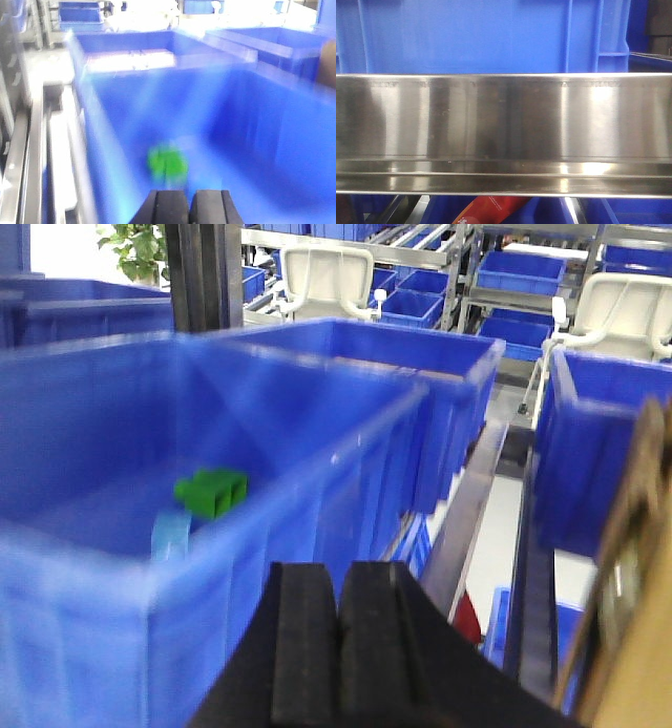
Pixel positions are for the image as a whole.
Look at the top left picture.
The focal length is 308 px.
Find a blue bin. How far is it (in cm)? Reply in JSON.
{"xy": [285, 142], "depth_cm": 52.2}
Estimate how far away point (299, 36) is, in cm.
96.5
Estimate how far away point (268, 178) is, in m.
0.519
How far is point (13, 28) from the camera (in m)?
0.685
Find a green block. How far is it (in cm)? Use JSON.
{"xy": [167, 163], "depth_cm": 51.1}
